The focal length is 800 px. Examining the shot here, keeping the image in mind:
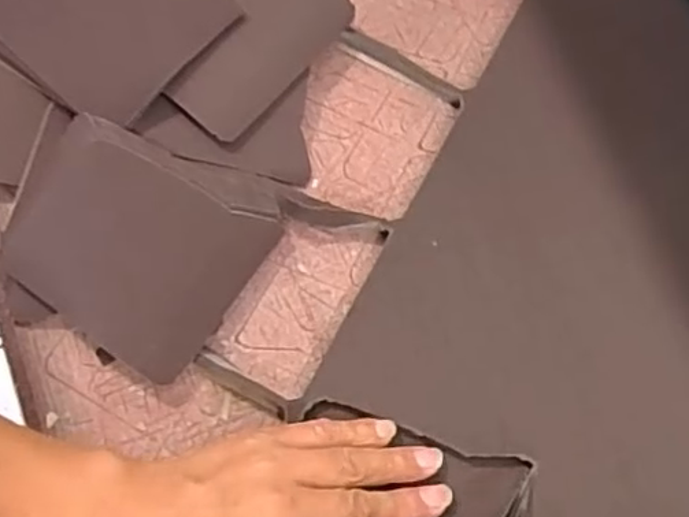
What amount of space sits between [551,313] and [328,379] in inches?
4.66

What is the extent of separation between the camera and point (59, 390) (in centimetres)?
41.0

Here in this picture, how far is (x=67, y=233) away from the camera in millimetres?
406

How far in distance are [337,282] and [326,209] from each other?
0.04m

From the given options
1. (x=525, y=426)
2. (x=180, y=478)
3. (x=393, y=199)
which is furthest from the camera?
(x=393, y=199)

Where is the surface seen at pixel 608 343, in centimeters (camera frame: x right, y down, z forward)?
(13.4, 4.3, 40.2)

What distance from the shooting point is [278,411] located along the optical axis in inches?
15.67

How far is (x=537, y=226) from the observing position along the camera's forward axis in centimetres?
41.4

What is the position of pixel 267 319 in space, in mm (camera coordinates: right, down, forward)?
(-40, 32, 418)

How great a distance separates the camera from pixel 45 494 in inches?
13.67

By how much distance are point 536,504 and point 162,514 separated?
17.3 centimetres

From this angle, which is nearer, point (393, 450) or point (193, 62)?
point (393, 450)

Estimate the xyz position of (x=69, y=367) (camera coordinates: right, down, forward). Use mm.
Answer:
(-140, 55, 413)

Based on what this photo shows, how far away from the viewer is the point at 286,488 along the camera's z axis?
0.35 metres

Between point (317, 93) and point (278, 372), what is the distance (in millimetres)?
158

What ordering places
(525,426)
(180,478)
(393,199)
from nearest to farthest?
(180,478), (525,426), (393,199)

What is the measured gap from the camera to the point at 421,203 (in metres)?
0.42

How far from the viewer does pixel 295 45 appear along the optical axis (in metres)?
0.43

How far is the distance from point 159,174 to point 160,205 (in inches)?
0.65

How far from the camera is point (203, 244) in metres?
0.41

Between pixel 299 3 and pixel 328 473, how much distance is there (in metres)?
0.25

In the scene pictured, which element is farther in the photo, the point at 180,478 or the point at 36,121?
the point at 36,121
